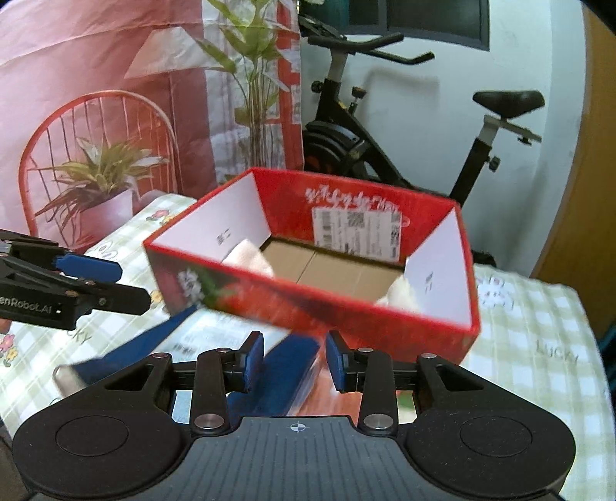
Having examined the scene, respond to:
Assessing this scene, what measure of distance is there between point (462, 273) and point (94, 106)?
2.290 feet

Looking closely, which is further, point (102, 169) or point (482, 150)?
point (482, 150)

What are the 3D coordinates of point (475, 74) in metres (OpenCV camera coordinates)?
(0.706, -0.760, 0.762)

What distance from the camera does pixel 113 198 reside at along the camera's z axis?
55.8 cm

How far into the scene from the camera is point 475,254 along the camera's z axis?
3.682 ft

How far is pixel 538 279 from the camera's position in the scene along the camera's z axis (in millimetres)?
505

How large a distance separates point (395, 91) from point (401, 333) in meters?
1.21

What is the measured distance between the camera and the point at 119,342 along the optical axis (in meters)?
0.32

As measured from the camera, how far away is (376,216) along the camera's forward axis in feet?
1.25

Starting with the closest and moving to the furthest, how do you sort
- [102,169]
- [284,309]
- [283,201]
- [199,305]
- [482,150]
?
[284,309]
[199,305]
[283,201]
[102,169]
[482,150]

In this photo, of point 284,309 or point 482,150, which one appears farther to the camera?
point 482,150

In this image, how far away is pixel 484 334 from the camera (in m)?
0.31

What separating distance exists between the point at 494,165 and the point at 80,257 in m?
1.00

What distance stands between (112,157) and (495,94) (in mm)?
1030

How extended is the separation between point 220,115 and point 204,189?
0.22m

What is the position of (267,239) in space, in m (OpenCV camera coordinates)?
(-0.047, -0.050, 0.481)

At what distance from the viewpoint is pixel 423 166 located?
3.647 ft

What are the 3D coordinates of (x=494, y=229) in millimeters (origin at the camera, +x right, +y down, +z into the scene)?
(879, -178, 1038)

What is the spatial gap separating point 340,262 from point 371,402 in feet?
1.23

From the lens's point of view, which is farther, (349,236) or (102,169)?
(102,169)

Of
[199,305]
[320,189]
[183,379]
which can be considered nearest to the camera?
[183,379]

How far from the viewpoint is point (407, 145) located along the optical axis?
110.5 cm

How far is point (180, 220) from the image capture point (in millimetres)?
302
